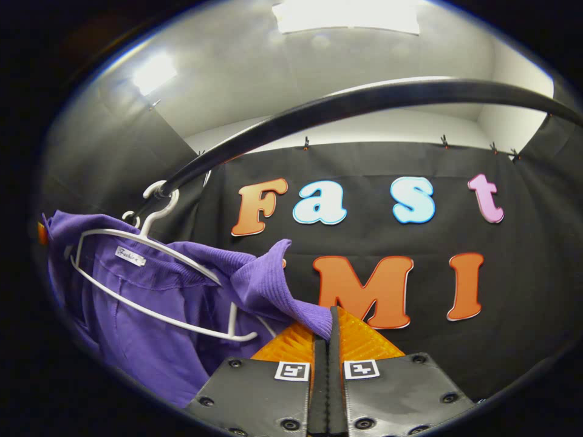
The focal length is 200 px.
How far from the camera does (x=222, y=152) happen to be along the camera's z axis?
127mm

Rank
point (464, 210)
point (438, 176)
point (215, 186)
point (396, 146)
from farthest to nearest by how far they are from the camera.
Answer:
1. point (215, 186)
2. point (396, 146)
3. point (438, 176)
4. point (464, 210)

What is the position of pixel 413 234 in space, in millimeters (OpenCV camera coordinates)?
(449, 67, 617)

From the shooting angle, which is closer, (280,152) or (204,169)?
(204,169)

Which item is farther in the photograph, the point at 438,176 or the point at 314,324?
the point at 438,176

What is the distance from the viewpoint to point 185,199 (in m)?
0.917

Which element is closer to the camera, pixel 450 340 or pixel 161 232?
pixel 450 340

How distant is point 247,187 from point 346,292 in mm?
806

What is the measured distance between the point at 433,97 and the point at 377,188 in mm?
799

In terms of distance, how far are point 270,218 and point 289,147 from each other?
64.3 centimetres

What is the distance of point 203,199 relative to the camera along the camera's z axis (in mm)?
1029

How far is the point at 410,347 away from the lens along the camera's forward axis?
42.8 centimetres

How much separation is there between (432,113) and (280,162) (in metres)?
2.208

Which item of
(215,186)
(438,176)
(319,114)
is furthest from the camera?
(215,186)

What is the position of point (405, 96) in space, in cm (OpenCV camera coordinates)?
(4.8, -6.5, 6.0)

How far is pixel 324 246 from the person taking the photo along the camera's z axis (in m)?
0.731

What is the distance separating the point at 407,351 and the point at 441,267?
1.215 ft

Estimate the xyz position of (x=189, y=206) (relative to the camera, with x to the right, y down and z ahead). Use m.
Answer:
(-0.551, -0.077, 0.942)

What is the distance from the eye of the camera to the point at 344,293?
0.613 m

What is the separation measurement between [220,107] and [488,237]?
3.044 meters

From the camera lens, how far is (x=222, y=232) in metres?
0.968

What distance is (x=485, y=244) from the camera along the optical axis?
0.464 m

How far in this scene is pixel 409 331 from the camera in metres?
0.462
